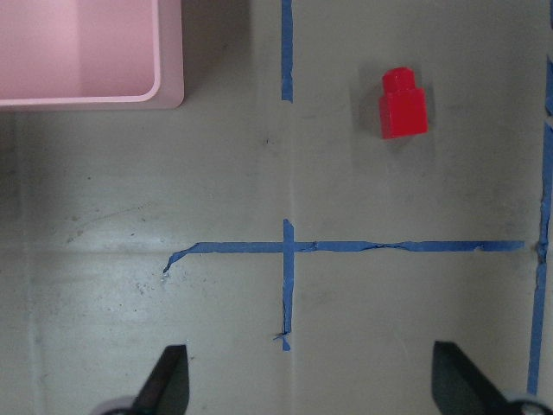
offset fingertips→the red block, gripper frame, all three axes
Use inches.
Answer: 3.5 in right, 4.8 in up, 7.2 in forward
